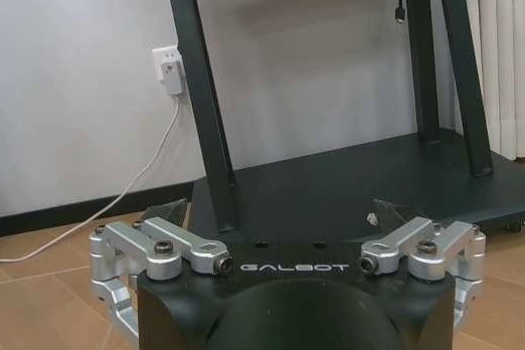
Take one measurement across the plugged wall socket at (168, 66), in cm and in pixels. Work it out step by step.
Actual size ≈ 12.3 cm
Opposite edges: (165, 47), (174, 95)
Size in the image = √((174 - 165)² + (95 - 47)²) = 49 px
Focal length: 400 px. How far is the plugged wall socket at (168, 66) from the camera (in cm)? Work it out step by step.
Depth = focal length · actual size / size in the image = 400 · 12.3 / 49 = 100.4 cm
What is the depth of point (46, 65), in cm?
100.2
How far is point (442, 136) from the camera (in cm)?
100.6
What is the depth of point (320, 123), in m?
1.082
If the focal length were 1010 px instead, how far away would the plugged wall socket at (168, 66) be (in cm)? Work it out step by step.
Depth = focal length · actual size / size in the image = 1010 · 12.3 / 49 = 253.5 cm
